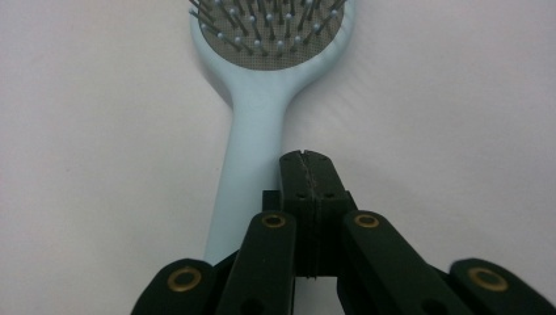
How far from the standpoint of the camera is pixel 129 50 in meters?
0.138

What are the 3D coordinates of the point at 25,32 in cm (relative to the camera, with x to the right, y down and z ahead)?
(-12.6, -6.2, 14.2)

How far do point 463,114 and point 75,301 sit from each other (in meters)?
0.184

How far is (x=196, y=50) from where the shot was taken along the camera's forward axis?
13.7 cm

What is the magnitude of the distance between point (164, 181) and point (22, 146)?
2.72 inches

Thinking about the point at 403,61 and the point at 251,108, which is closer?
the point at 251,108

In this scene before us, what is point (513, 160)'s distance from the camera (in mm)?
122

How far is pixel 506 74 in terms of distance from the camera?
0.131 m

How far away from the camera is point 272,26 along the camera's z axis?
0.342 ft

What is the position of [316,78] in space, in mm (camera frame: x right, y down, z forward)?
(17, -35, 126)

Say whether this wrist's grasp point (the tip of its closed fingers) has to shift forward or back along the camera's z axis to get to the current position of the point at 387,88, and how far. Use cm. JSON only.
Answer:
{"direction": "forward", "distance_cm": 1.8}

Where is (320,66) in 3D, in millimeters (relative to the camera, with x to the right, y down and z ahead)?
(16, -34, 107)

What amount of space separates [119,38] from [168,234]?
99mm

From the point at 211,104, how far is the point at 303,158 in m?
0.058

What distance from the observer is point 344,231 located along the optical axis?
7.1cm

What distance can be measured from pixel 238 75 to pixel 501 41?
0.127m

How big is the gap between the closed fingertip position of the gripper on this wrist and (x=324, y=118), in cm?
3.1

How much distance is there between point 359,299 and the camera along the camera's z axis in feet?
0.214

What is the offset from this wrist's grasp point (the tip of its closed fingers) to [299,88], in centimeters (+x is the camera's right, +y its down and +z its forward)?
(0.0, -3.4, 0.1)

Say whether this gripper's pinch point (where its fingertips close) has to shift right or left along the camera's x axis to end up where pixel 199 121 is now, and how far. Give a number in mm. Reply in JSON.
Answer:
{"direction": "left", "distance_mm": 44}

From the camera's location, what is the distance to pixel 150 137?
129 millimetres

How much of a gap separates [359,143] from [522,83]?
0.265 ft

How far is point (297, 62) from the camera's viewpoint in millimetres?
105

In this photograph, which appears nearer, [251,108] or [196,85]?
[251,108]
